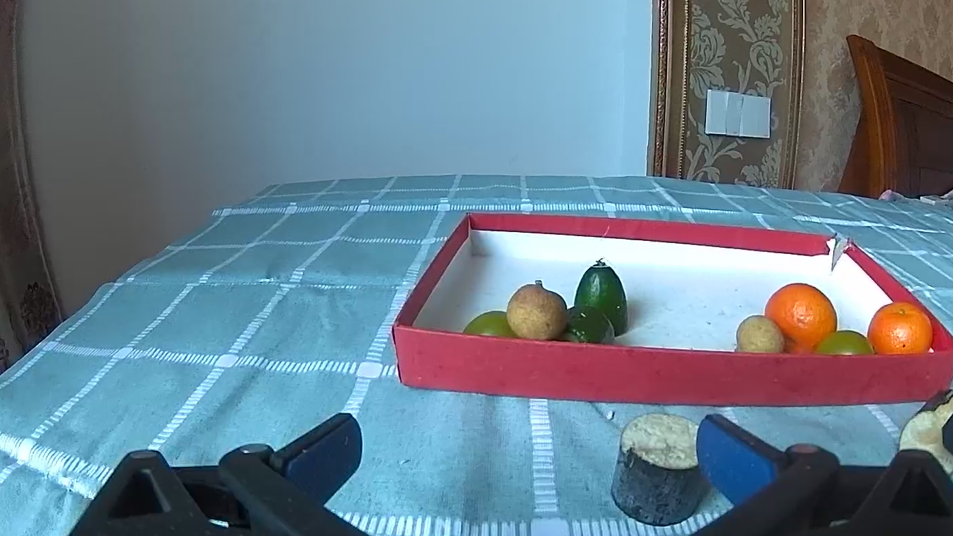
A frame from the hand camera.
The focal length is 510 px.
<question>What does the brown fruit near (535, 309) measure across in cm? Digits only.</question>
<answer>2.6</answer>
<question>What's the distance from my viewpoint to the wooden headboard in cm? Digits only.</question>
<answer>108.9</answer>
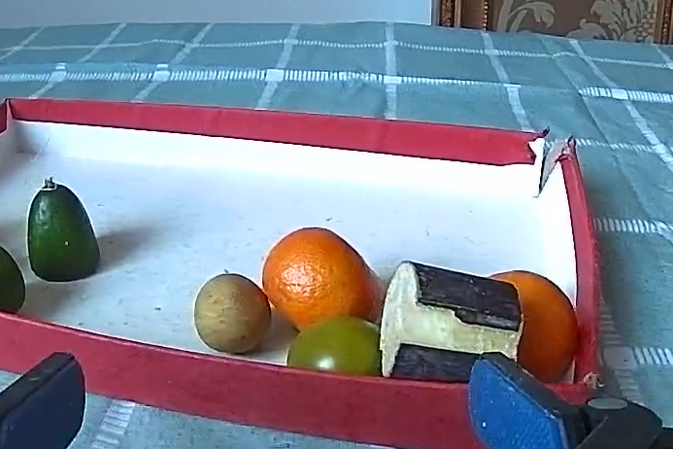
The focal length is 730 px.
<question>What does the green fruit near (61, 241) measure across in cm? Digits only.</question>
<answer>2.9</answer>
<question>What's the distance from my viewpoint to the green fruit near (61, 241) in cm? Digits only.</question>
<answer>29.6</answer>
